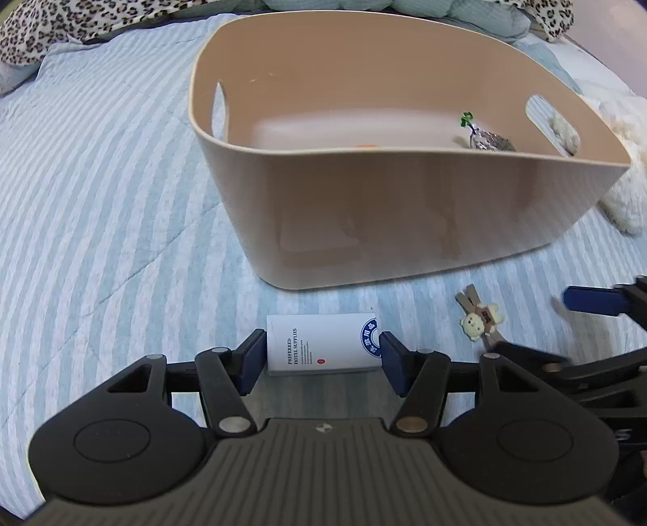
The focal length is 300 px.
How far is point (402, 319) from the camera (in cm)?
17.8
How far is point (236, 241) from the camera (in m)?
0.20
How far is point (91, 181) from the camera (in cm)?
21.1
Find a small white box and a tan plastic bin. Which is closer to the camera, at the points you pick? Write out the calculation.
Small white box: at (304, 344), depth ≈ 14.0 cm
Tan plastic bin: at (322, 208), depth ≈ 10.8 cm
Comparison: 10.8 < 14.0
Answer: tan plastic bin
